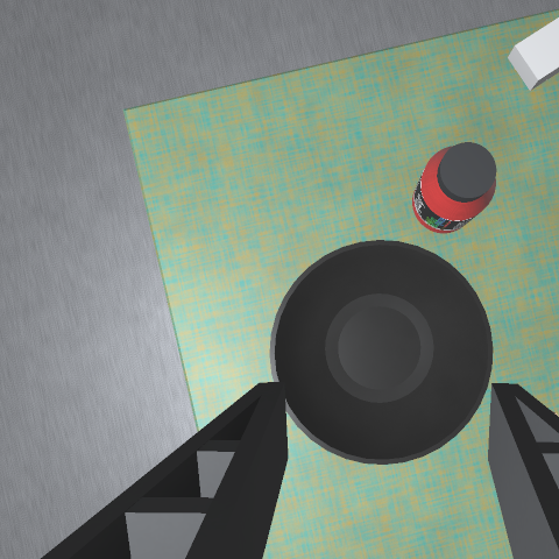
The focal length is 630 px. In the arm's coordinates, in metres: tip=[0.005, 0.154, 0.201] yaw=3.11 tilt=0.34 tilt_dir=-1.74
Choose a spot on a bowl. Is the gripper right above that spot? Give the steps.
Bowl: pixel (381, 352)
Spot straight below the gripper: (365, 347)
Gap right in the image ~ 0.010 m
Gap up in the image ~ -0.004 m
Image right, in the arm's axes = (cos(yaw), sin(yaw)) = (cos(3.11), sin(3.11)) = (-1.000, 0.032)
Image up, in the arm's axes = (-sin(yaw), cos(yaw)) = (-0.032, -1.000)
Move = gap right * image right + gap up * image up = 0.010 * (-1.000, 0.032) + (-0.004) * (-0.032, -1.000) = (-0.010, 0.004) m
Target = tip + move = (0.005, 0.154) + (-0.010, 0.004) = (-0.005, 0.158) m
Length of the move = sqrt((-0.010)**2 + 0.004**2) = 0.011 m
Lined up (within 0.02 m)? 0.011 < 0.02, so yes
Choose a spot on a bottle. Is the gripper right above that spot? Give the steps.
Bottle: pixel (454, 186)
Spot straight below the gripper: (365, 347)
Gap right in the image ~ 0.045 m
Gap up in the image ~ 0.088 m
Image right, in the arm's axes = (cos(yaw), sin(yaw)) = (cos(3.11), sin(3.11)) = (-1.000, 0.032)
Image up, in the arm's axes = (-sin(yaw), cos(yaw)) = (-0.032, -1.000)
Move = gap right * image right + gap up * image up = 0.045 * (-1.000, 0.032) + 0.088 * (-0.032, -1.000) = (-0.048, -0.087) m
Target = tip + move = (0.005, 0.154) + (-0.048, -0.087) = (-0.043, 0.067) m
Length of the move = sqrt((-0.048)**2 + (-0.087)**2) = 0.099 m
Lined up (within 0.02 m)? 0.099 >= 0.02, so no
